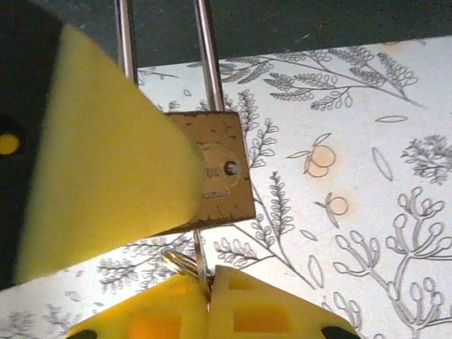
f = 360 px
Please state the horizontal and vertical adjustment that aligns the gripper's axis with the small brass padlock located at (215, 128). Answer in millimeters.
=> right: 2 millimeters, up: 41 millimeters
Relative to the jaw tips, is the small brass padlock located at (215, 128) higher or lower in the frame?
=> higher
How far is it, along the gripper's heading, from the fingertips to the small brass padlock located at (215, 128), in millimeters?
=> 8 millimeters
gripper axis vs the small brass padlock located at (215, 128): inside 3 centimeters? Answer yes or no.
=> no
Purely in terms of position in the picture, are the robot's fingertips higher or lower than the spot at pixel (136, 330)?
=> higher
